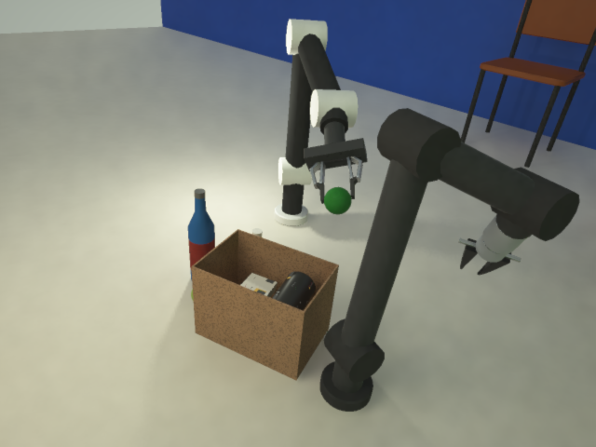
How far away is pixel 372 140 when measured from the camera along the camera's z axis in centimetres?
250.6

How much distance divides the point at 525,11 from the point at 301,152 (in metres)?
1.824

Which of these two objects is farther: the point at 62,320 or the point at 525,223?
the point at 62,320

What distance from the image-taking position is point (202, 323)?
111.0 centimetres

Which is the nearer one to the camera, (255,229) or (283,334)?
(283,334)

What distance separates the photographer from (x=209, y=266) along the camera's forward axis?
1.100 meters

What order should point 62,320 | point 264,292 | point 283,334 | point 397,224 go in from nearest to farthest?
point 397,224 → point 283,334 → point 264,292 → point 62,320

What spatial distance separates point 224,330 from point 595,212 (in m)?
1.766

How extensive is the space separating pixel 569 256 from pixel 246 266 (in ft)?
3.991

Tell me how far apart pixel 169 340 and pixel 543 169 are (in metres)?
2.140

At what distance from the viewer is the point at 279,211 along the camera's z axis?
165.0 cm

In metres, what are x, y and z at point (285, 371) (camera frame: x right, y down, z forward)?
(-0.030, 0.356, 1.042)

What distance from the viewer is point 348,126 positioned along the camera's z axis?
47.15 inches

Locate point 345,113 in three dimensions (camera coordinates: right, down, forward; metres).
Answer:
(0.126, -0.295, 1.155)

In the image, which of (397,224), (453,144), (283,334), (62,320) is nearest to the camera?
(453,144)

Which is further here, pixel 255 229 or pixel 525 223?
pixel 255 229

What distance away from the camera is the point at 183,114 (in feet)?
8.640

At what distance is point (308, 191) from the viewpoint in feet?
6.202

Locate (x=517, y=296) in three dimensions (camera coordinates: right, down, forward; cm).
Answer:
(70.0, 23.3, 138.1)

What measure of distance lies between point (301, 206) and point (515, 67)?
4.988 feet

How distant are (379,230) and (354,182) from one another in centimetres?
29.2

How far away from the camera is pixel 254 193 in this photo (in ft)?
6.024

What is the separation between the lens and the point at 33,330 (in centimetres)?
110.8
